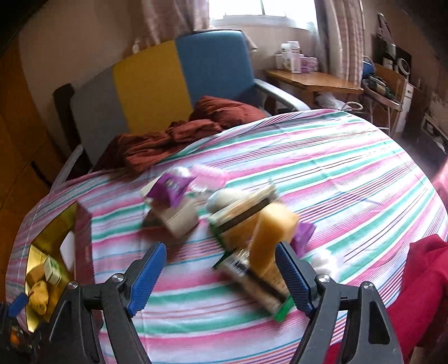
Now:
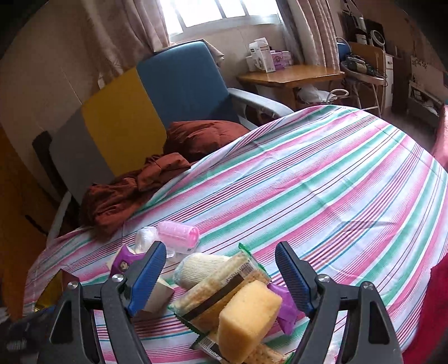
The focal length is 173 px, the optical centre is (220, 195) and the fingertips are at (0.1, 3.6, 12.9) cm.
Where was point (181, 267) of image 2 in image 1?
[216, 195]
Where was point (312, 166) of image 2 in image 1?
[321, 151]
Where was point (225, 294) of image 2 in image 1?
[256, 212]
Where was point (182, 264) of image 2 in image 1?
[216, 193]
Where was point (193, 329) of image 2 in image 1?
[222, 244]
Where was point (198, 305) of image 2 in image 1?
[233, 217]
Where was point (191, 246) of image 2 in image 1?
[222, 185]
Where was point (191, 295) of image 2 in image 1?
[229, 209]
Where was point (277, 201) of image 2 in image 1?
[291, 167]
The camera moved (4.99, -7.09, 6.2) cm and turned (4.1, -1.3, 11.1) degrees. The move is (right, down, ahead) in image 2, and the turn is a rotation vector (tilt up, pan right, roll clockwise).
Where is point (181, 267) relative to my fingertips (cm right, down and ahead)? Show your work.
In image 1: (216, 195)
Lens distortion: too large to triangulate
Estimated depth ≈ 19.9 cm
Right of the camera ≈ -4.8 cm
Down from the camera ≈ 9.0 cm
From the fingertips = (right, down, depth) − fingertips = (-4.8, 9.0, 19.9) − (0.1, 3.6, 12.9) = (-4.9, 5.4, 7.0) cm
Would the fingertips close on that exact spot? no
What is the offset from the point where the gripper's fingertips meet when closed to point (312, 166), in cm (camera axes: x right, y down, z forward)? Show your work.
In image 1: (321, 151)
Lens distortion: too large to triangulate
Estimated depth ≈ 28.7 cm
Right of the camera ≈ 17.3 cm
Down from the camera ≈ -5.4 cm
From the fingertips = (right, down, depth) − fingertips = (17.3, -5.4, 28.7) − (0.1, 3.6, 12.9) = (17.2, -9.0, 15.8) cm
Would the fingertips close on that exact spot? no
